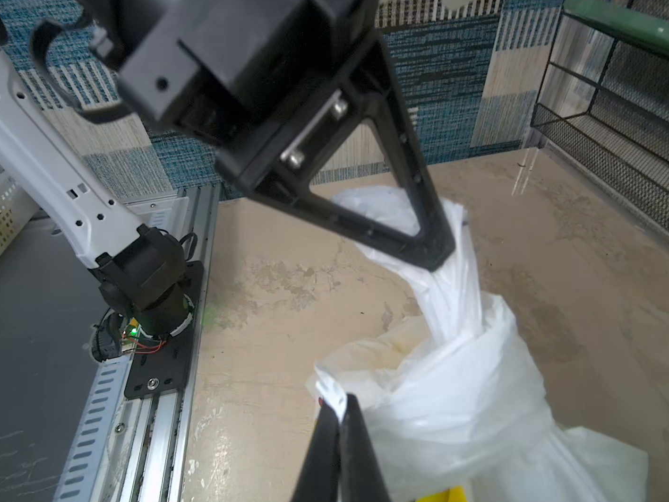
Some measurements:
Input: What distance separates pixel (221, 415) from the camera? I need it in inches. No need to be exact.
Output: 15 in
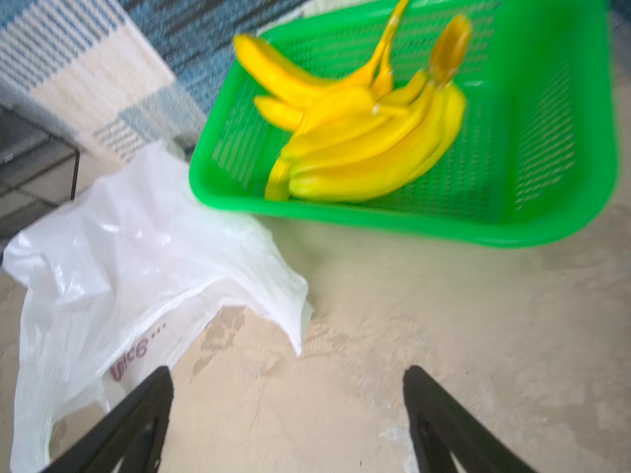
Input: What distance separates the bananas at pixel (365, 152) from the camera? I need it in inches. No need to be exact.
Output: 11 in
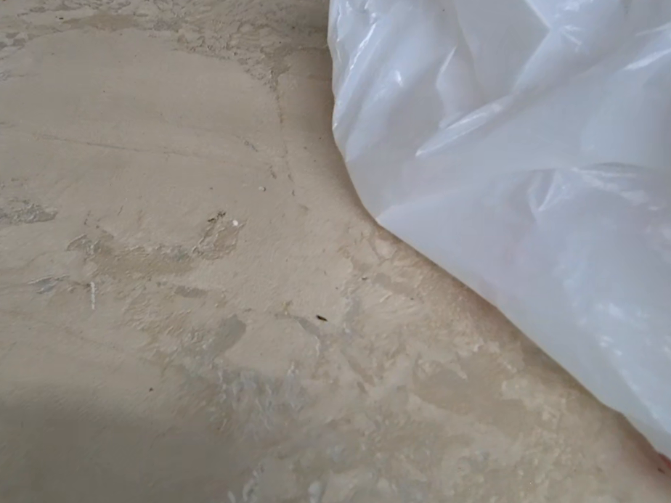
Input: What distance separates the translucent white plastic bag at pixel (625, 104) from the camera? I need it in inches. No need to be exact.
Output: 7 in
